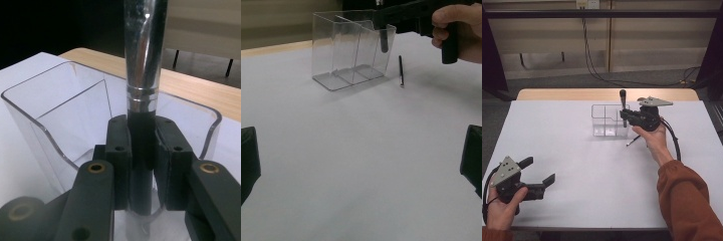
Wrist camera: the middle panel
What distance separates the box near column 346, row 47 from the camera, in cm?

30.5

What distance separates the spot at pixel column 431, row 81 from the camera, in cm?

41.6

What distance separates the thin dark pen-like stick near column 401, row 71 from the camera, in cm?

42.5

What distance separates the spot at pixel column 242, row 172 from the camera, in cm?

7.2

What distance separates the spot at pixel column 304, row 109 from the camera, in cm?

28.5

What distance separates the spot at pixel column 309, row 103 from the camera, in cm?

29.7

